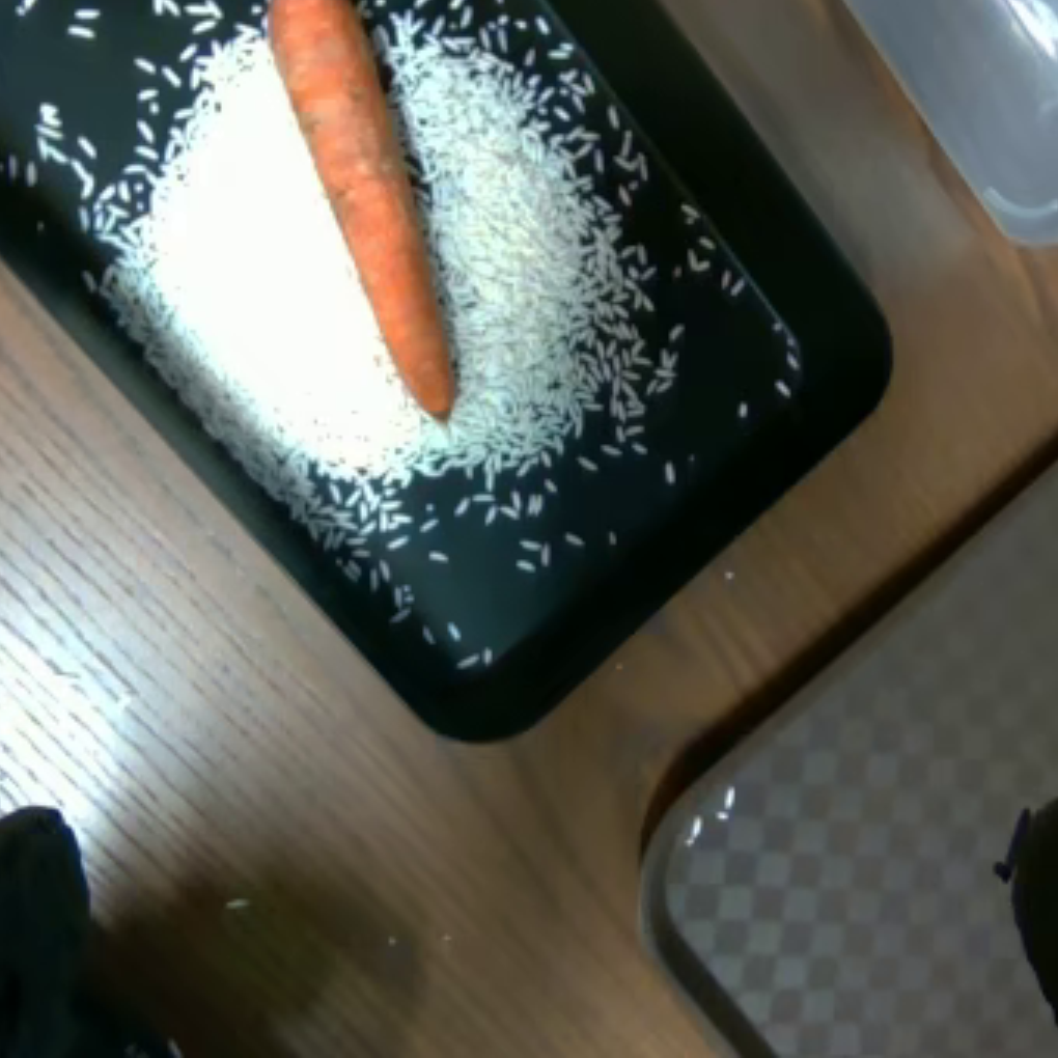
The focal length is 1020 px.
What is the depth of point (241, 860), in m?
0.314
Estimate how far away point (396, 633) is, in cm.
31.9
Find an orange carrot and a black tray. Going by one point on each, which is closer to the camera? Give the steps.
Orange carrot: pixel (325, 60), depth: about 28.0 cm
Black tray: pixel (795, 331), depth: about 34.3 cm
Depths: 28.0 < 34.3
Answer: orange carrot
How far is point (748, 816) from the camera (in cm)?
35.1
